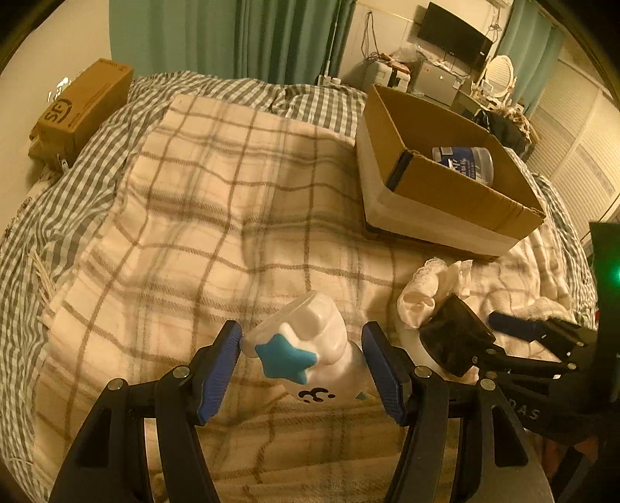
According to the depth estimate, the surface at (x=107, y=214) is 7 inches from the camera.
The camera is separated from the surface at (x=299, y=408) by 6 inches.
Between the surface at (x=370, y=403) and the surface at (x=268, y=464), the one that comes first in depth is the surface at (x=268, y=464).
